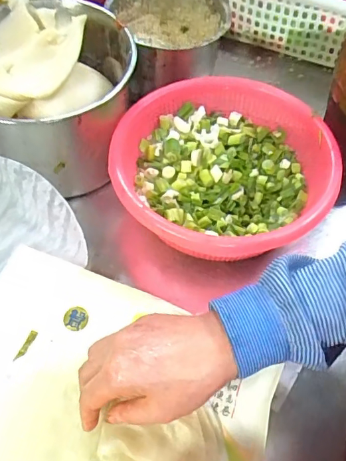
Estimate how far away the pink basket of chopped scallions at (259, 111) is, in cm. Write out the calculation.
Opposite edges: (107, 169), (342, 169)
Actual size ≈ 23.2 cm
Size in the image = 342 - 107 = 235 px
Focal length ≈ 460 px
Depth = focal length · actual size / size in the image = 460 · 23.2 / 235 = 45.4 cm
